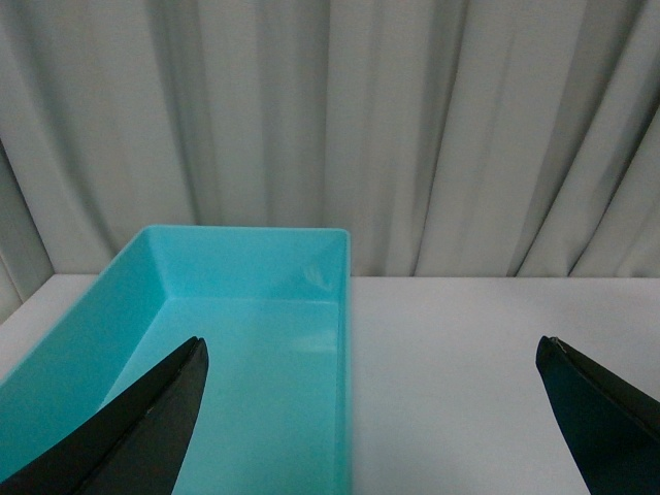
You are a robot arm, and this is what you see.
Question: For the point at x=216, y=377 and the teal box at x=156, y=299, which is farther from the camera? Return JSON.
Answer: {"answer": "teal box at x=156, y=299"}

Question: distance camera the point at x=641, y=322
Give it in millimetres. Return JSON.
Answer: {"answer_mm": 506}

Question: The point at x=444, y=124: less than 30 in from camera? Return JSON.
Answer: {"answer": true}

